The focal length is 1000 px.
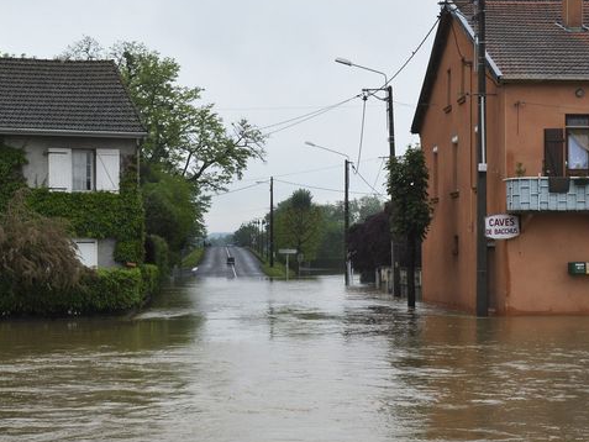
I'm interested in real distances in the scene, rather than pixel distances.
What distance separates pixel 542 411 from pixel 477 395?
1302 millimetres

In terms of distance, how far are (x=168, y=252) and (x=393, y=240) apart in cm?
2190

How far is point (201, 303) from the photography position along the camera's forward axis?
117 feet

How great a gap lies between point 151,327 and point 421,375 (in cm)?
1116

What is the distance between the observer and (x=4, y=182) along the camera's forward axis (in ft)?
105

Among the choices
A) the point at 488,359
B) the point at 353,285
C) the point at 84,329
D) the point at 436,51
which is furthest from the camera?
the point at 353,285

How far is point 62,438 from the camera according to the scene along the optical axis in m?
9.28

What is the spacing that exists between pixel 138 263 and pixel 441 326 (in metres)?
13.0

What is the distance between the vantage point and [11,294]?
2633 cm

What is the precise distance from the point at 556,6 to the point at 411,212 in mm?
8064

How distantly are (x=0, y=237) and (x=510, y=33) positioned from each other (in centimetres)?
1589

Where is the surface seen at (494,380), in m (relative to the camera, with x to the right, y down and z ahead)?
(2.70, 2.16, 13.56)

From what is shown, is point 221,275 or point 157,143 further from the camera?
point 221,275

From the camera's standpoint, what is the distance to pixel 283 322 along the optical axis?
25068mm

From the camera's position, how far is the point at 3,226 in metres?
26.3

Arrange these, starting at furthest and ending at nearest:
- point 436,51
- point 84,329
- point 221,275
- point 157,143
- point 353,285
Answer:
point 221,275
point 157,143
point 353,285
point 436,51
point 84,329

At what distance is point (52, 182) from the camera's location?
32254mm

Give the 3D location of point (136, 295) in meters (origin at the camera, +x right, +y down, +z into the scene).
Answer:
(-4.49, 2.12, 28.44)

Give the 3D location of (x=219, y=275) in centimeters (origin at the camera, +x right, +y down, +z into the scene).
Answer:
(-596, 435, 7929)

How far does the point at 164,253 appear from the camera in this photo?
2085 inches

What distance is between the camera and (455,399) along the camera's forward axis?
38.7 ft

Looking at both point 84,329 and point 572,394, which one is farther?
point 84,329

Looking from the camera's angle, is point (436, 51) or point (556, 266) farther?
point (436, 51)
